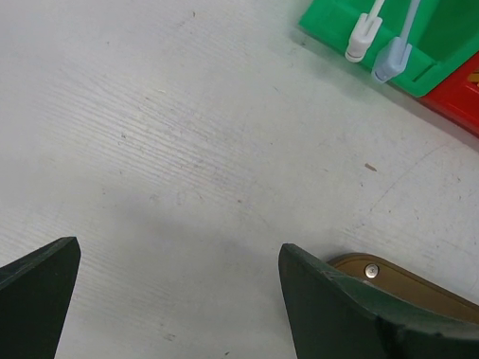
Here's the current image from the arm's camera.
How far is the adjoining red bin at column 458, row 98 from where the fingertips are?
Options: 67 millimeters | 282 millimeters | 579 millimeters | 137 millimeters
282 millimeters
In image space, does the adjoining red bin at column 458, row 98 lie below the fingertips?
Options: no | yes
no
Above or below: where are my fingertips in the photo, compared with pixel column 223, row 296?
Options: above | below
above
